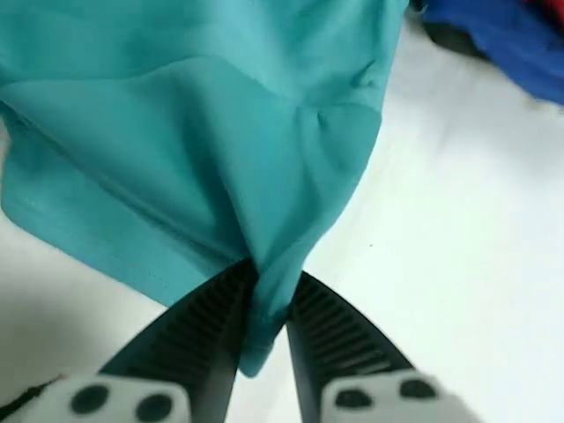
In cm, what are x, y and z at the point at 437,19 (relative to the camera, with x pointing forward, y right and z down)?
(15.3, 5.6, -7.3)

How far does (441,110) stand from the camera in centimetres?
20.5

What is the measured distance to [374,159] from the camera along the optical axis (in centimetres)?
20.3

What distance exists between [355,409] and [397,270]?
5.95 inches

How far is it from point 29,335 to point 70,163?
0.087 metres

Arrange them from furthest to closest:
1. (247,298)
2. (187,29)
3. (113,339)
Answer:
(113,339) → (187,29) → (247,298)

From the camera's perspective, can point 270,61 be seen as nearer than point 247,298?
No

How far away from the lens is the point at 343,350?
9.0 cm

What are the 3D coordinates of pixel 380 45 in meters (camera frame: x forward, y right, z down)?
(0.179, 0.040, -0.075)

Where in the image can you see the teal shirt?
[221,132]

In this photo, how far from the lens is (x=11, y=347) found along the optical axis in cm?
18.7

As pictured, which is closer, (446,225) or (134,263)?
(134,263)

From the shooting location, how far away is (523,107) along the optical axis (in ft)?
0.696

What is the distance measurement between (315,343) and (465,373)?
0.181m

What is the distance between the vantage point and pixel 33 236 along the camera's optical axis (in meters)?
0.181

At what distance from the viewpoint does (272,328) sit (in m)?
0.125

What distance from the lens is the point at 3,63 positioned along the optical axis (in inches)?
6.06
